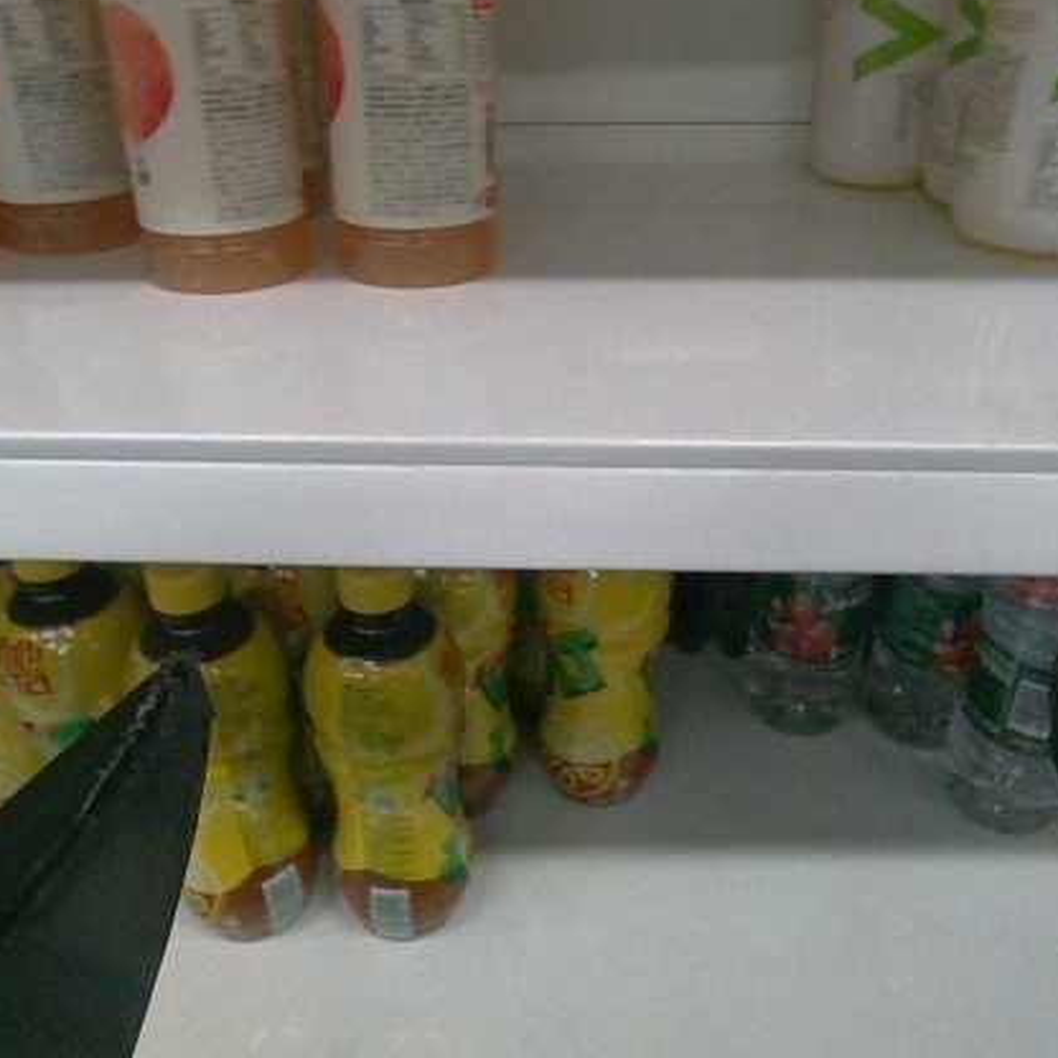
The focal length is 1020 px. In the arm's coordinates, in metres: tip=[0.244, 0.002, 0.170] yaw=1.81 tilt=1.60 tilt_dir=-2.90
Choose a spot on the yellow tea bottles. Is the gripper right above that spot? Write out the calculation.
Yellow tea bottles: at (380, 728)
Where the gripper would land: below the picture
Gap right in the picture ≈ -0.069 m
Gap up in the picture ≈ 0.226 m
Picture right, in the arm's axes = (cos(yaw), sin(yaw)) = (cos(1.81), sin(1.81)) = (-0.237, 0.972)
Picture up, in the arm's axes = (-sin(yaw), cos(yaw)) = (-0.972, -0.237)
Move = gap right · picture right + gap up · picture up = -0.069 · (-0.237, 0.972) + 0.226 · (-0.972, -0.237) = (-0.203, -0.121) m
Goal = tip + move = (0.244, 0.002) + (-0.203, -0.121) = (0.041, -0.119) m
Length of the move = √((-0.203)² + (-0.121)²) = 0.236 m
Lined up (within 0.02 m)? 0.236 ≥ 0.02, so no
